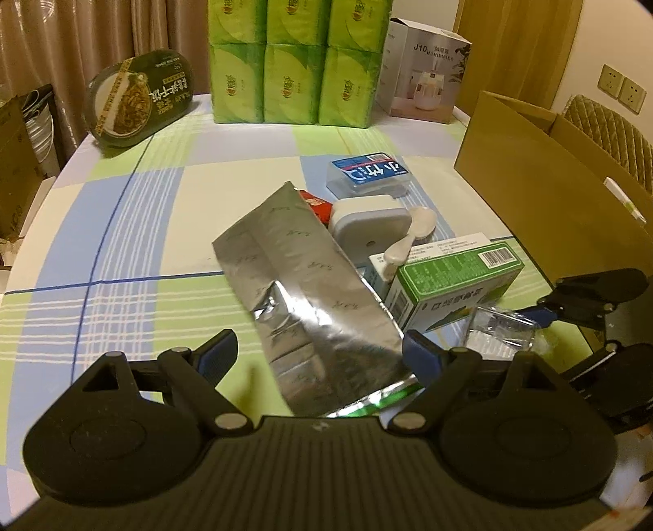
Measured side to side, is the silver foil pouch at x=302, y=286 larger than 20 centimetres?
No
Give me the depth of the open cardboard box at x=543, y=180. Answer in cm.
~25.4 centimetres
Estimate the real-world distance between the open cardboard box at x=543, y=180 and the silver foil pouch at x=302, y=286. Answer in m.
~0.277 metres
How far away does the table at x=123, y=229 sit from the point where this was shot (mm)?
~256 millimetres
